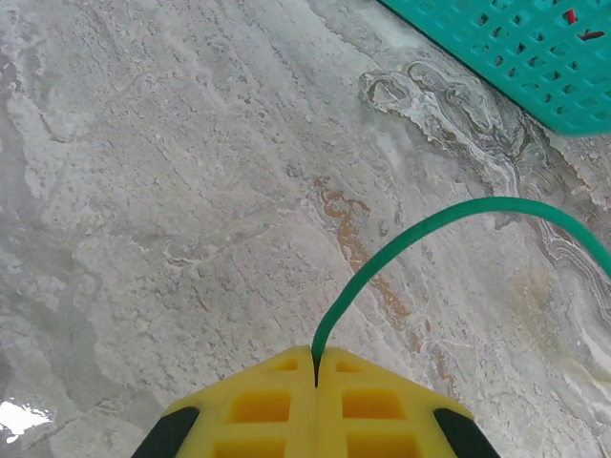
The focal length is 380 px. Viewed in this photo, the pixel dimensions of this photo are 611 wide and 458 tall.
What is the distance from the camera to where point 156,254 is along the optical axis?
5.47 inches

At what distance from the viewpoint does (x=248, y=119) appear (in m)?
0.16

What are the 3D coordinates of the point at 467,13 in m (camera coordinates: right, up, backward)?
(0.068, 0.094, -0.161)

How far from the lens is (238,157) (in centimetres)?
15.4

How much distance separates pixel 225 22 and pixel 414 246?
130 mm

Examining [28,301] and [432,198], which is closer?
[28,301]

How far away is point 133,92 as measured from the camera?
5.75 inches

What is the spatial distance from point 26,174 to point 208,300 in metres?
0.08

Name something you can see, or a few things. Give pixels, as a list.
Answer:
- green cable [430,224]

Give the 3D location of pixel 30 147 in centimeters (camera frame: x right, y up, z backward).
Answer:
(-10.0, 2.9, -13.3)

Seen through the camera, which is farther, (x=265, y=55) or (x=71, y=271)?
(x=265, y=55)

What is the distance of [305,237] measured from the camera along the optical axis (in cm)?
15.7

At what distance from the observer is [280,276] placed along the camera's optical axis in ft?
0.49

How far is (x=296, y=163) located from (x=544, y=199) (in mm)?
136

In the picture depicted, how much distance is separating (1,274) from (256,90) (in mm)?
116

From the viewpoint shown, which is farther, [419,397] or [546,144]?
[546,144]

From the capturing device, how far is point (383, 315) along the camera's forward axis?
0.16 meters

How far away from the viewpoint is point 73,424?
0.403 ft
